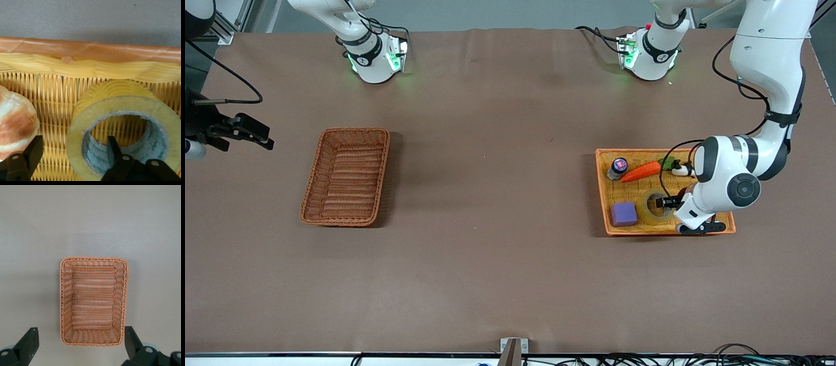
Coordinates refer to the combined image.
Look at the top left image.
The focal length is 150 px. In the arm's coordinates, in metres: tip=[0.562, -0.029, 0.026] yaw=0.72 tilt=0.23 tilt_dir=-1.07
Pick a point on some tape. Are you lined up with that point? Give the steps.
Tape: at (167, 124)
Where the gripper would land: (74, 147)
Offset right in the image ≈ 0.084 m
Offset up in the image ≈ 0.043 m
Image right, in the arm's axes = (cos(yaw), sin(yaw)) = (cos(0.72), sin(0.72)) = (0.752, 0.659)
Image up, in the arm's axes = (-sin(yaw), cos(yaw)) = (-0.659, 0.752)
Move = offset right · image right + offset up · image up = 0.084 · (0.752, 0.659) + 0.043 · (-0.659, 0.752) = (0.035, 0.088) m
Target = tip + move = (0.562, -0.029) + (0.035, 0.088) = (0.597, 0.059) m
Distance to move = √(0.035² + 0.088²) = 0.095 m
Lined up (within 0.02 m)? 0.095 ≥ 0.02, so no
